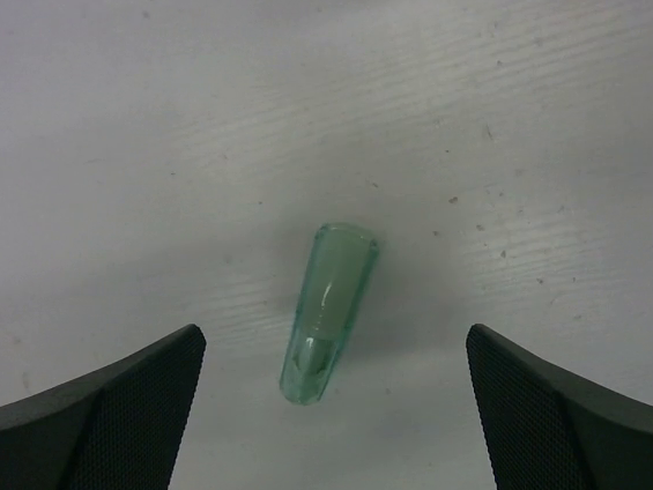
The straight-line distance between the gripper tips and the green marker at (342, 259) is 1.8 inches.
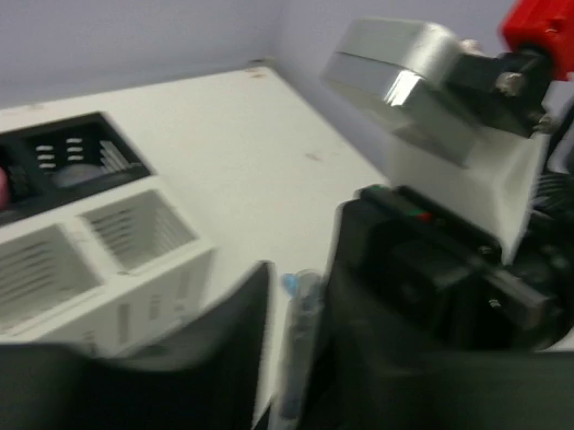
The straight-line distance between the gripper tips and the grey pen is 1.3 inches.
